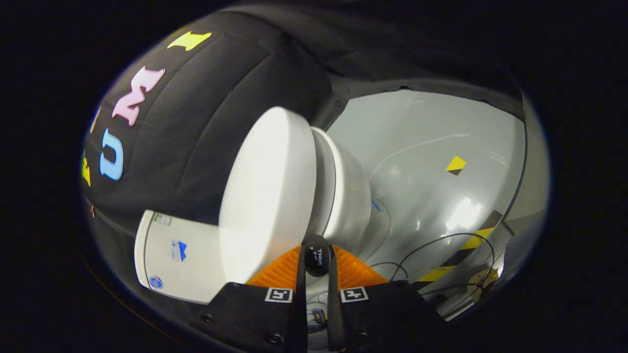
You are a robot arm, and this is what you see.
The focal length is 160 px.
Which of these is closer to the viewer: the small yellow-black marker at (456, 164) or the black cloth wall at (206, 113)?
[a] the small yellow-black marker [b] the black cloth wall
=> [a] the small yellow-black marker
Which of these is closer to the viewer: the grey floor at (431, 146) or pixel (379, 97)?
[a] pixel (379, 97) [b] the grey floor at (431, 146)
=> [b] the grey floor at (431, 146)
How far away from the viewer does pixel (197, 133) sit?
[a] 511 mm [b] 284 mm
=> [a] 511 mm
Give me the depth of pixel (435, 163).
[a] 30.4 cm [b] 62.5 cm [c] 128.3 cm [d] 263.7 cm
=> [a] 30.4 cm
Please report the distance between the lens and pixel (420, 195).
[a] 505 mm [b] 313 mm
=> [b] 313 mm
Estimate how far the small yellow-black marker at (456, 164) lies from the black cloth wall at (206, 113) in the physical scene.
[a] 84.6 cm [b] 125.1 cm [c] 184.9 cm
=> [a] 84.6 cm
